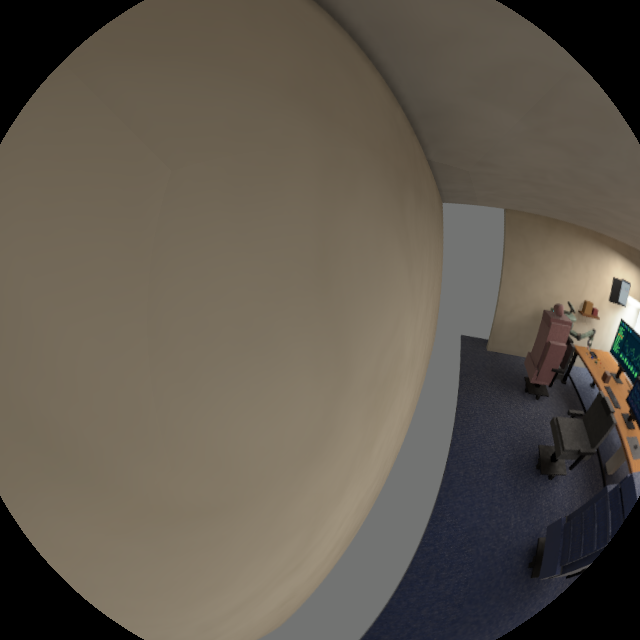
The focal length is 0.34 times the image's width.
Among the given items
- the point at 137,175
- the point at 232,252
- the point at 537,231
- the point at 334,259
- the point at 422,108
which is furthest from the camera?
the point at 537,231

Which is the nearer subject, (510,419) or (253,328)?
(253,328)

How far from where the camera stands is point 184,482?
105 millimetres

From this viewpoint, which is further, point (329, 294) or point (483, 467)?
point (483, 467)

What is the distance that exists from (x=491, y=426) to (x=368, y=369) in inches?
120.28

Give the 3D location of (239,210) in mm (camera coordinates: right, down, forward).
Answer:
(-52, -70, 123)

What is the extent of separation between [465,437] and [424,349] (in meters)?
1.577

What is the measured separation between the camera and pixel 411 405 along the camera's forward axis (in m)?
1.734

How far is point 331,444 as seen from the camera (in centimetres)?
31.1

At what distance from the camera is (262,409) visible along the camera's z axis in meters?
0.170

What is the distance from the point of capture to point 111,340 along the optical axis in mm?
71

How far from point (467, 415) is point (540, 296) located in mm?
2688

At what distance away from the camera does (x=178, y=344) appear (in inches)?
4.11

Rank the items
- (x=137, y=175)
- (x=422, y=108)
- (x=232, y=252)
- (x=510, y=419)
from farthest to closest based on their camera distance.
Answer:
(x=510, y=419)
(x=422, y=108)
(x=232, y=252)
(x=137, y=175)

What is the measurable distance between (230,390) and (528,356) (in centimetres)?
409.3

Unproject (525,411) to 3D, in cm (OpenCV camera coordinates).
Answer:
(303.9, 135.3, 203.3)

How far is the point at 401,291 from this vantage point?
21.40 inches

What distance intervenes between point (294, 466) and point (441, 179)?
221.3cm

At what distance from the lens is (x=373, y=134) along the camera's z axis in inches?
11.17

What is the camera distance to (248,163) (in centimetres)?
11.8

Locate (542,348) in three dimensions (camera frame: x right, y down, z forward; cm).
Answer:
(314.6, 40.3, 195.0)

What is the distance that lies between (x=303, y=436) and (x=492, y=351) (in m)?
4.861

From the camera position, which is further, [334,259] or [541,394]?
[541,394]
